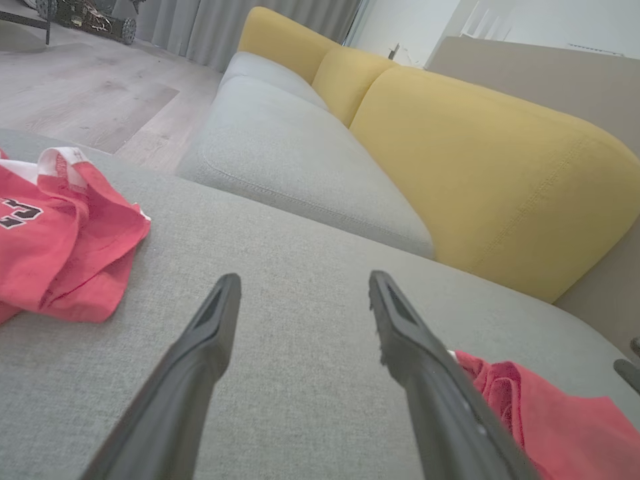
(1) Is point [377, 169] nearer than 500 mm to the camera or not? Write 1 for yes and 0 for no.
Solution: 0
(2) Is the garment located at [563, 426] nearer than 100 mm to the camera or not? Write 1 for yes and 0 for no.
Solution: 0
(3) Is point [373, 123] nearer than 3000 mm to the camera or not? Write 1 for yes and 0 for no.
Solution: 1
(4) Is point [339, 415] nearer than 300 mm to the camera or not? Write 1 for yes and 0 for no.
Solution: 1
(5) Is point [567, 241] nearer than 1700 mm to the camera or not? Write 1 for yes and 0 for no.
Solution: 1
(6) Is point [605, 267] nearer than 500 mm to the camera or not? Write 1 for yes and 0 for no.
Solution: 0
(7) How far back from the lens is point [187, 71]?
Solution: 2722 mm
